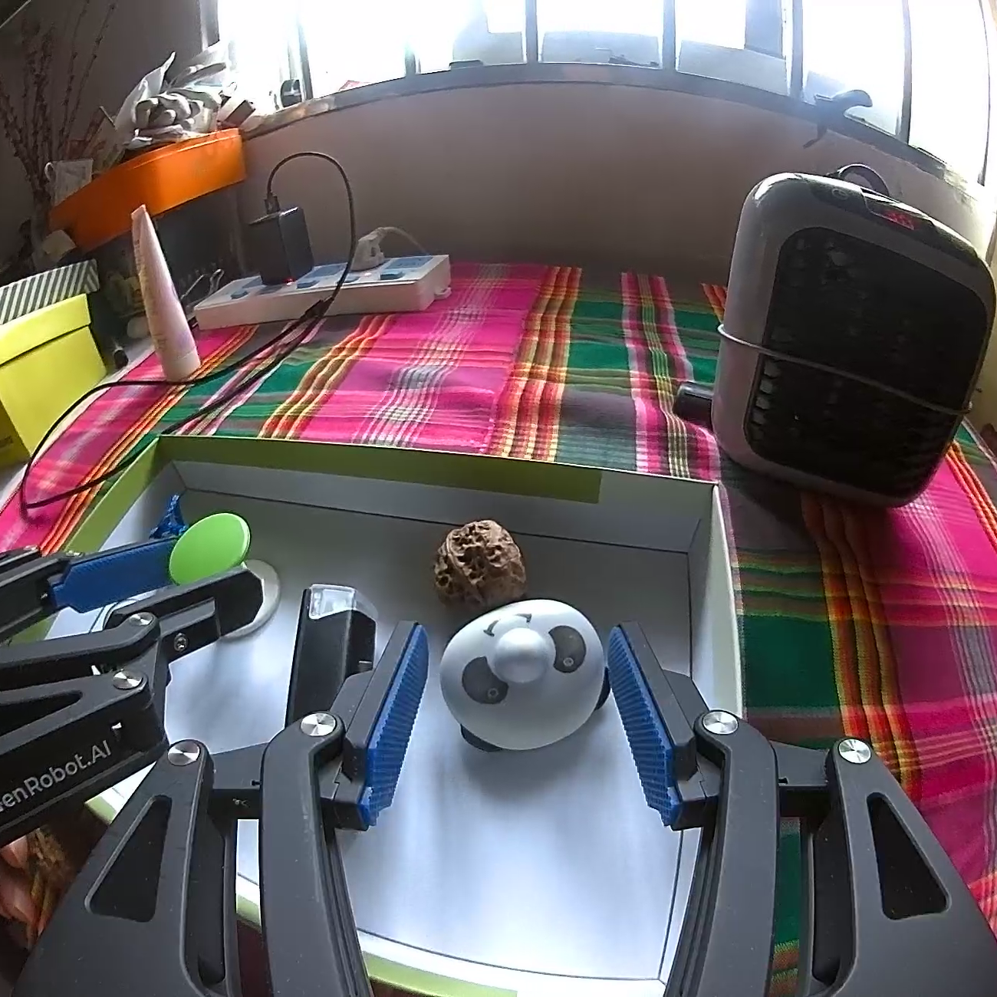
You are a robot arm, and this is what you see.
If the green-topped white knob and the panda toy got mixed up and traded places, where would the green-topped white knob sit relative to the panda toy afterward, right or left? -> right
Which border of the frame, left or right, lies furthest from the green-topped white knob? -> right
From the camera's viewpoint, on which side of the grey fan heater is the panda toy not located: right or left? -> right
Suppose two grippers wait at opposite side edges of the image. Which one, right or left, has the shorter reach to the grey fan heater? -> right
